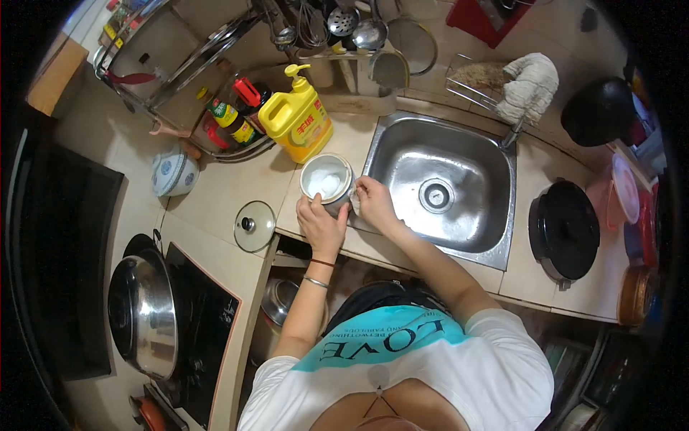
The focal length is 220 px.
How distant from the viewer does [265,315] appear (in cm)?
109.6

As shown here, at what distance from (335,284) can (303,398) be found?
1273mm

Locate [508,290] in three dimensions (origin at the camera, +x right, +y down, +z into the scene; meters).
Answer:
(0.405, 0.159, 0.384)

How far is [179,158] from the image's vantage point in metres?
0.58

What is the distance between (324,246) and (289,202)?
0.22 meters

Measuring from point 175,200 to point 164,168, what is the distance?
210mm

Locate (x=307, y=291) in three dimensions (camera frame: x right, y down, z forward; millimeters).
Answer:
(-58, 136, 428)

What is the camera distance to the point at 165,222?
0.73 m

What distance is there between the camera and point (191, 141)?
1.810ft

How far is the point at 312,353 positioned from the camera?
285 millimetres

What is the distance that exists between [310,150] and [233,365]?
68.1 centimetres

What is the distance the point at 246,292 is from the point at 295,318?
0.773ft

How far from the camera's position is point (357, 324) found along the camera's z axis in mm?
343

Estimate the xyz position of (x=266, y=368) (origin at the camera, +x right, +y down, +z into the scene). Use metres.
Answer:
(-0.112, 0.231, 0.283)

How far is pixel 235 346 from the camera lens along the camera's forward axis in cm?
53.7

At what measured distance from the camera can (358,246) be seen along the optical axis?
0.51m

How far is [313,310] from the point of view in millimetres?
413
